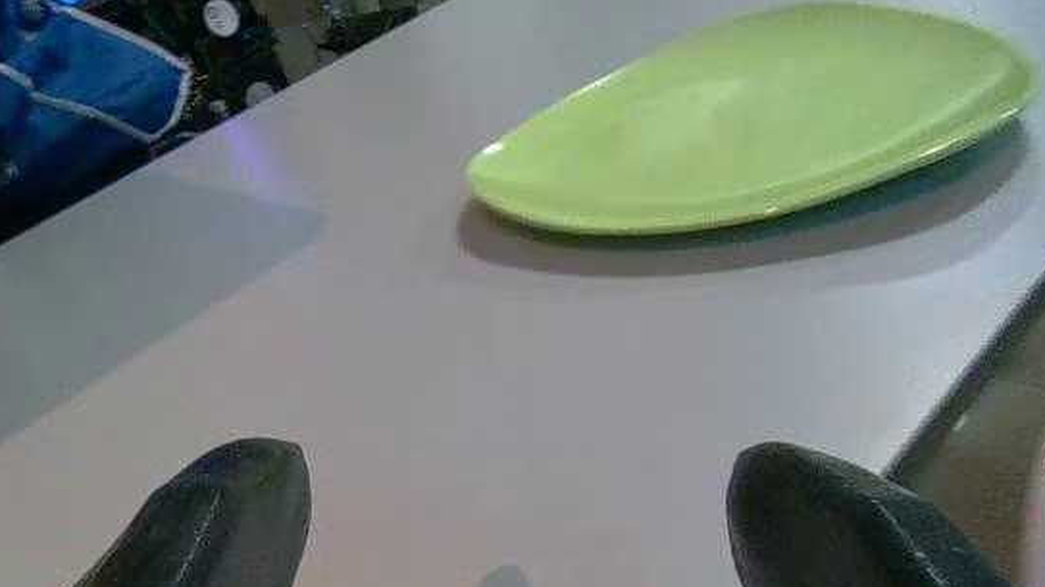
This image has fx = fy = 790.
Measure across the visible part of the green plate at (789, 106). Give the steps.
True size ~ 21.3 cm
Edges: (488, 207), (1001, 36)
Apparent size = sqrt((1001 - 488)**2 + (207 - 36)**2) = 541 px
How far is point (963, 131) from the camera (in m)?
0.260
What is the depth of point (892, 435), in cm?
18.7
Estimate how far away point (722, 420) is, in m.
0.210
